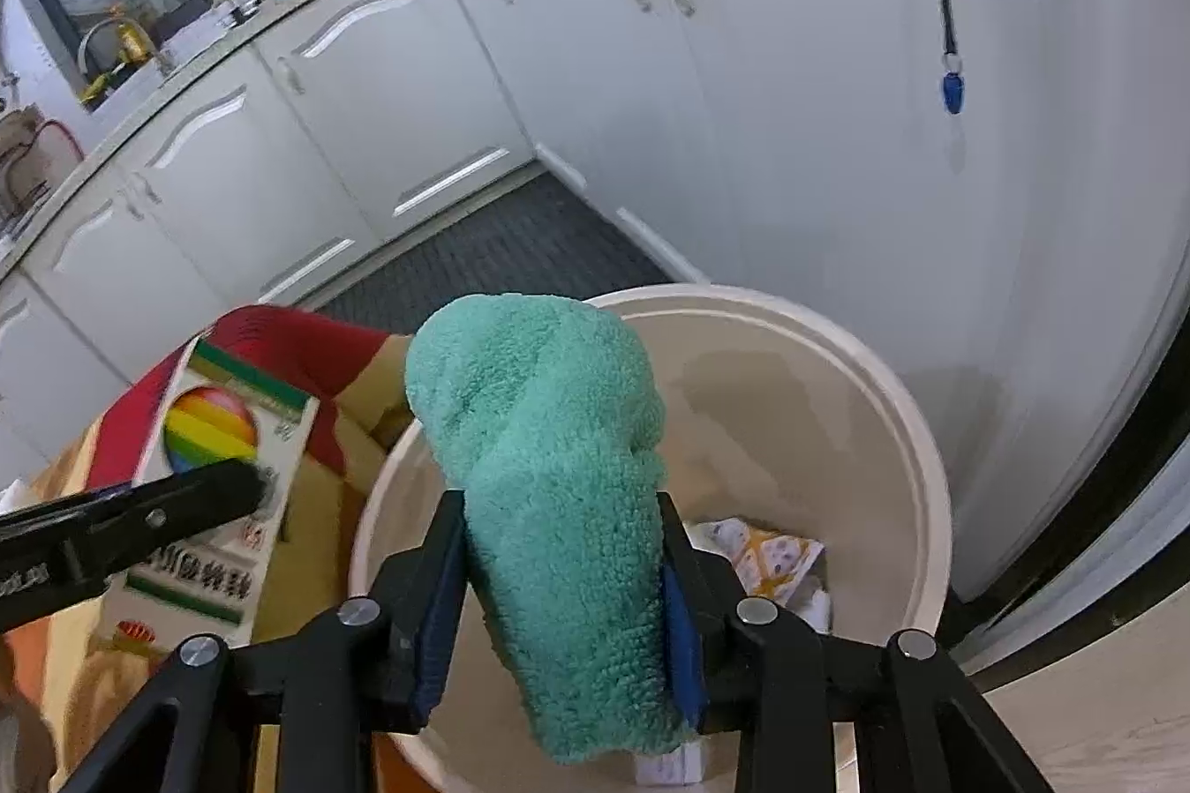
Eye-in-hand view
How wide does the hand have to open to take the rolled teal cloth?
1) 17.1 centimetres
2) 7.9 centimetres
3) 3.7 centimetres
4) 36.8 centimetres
3)
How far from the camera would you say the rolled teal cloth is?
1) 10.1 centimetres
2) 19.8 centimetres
1)
